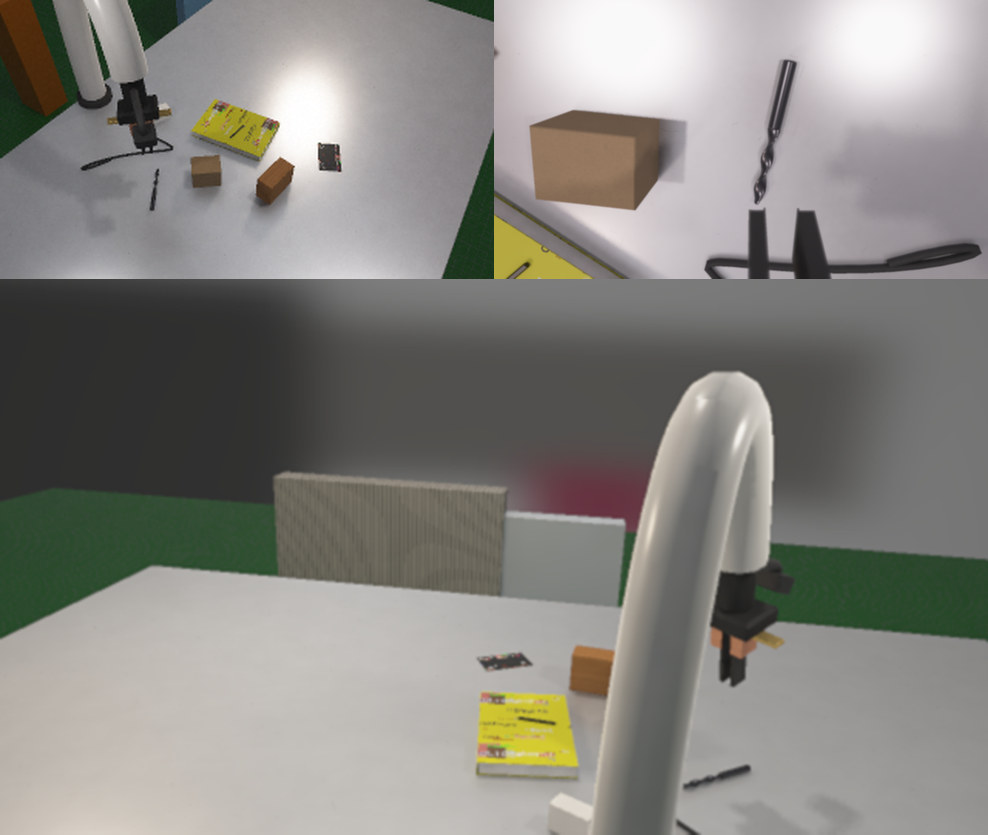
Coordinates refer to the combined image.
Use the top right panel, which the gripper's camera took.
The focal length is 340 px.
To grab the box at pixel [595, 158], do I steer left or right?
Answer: left
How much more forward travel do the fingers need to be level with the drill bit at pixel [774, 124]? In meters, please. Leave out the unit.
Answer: 0.13
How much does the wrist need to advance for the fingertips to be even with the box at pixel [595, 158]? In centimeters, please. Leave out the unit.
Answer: 9
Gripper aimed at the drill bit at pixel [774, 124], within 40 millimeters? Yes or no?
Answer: Yes
